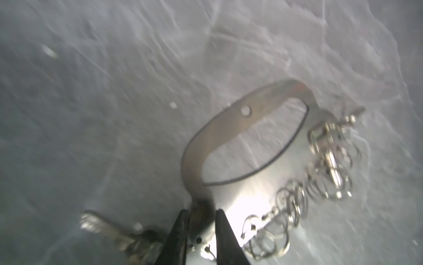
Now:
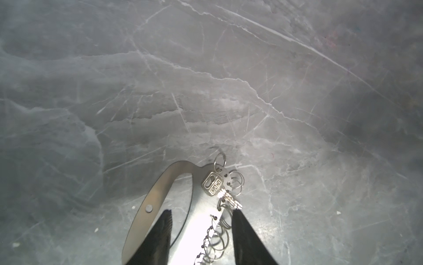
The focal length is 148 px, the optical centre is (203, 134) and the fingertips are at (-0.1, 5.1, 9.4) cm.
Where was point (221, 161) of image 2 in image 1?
[340, 117]
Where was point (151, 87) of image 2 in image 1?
out of view
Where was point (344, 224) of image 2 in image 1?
out of view
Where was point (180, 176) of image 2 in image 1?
[294, 102]
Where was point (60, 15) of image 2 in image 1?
out of view
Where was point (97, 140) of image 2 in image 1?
out of view
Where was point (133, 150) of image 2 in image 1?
[256, 30]
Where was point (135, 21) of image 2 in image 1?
out of view
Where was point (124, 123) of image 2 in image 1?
out of view
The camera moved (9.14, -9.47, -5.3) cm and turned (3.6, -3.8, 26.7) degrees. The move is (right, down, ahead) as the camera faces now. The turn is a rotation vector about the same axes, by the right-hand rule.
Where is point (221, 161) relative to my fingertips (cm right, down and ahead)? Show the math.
Match in image 1: (340, 117)
Lens distortion: small
With the camera's turn undone = (340, 117) rotated by (-3.6, 3.8, -26.7) degrees = (335, 61)
Disparity in x = 335 - 221 = 114 px
Pixels from centre = 335 - 203 = 132 px
Depth = (focal length · move right - pixels from centre · move ahead) / disparity = (148 · 9.14 - 132 · (-5.3)) / 114 = (1352.72 - (-699.6)) / 114 = 2052.32 / 114 = 18.0 cm
Right of the camera ≈ 2.3 cm
Down from the camera ≈ 3.1 cm
Offset = (right, down, depth) - fingertips = (2.3, 3.1, 18.0) - (-0.1, 5.1, 9.4) = (2.4, -2.0, 8.6) cm
Would closing now pinch that exact spot? no
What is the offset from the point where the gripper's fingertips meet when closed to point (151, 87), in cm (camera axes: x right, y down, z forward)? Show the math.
Match in image 1: out of view, so can't triangulate
Depth by eye ≈ 18.0 cm
Right of the camera ≈ -6.2 cm
Down from the camera ≈ -5.3 cm
Offset = (right, down, depth) - fingertips = (-6.2, -5.3, 18.0) - (-0.1, 5.1, 9.4) = (-6.1, -10.4, 8.6) cm
Would closing now pinch that exact spot? no
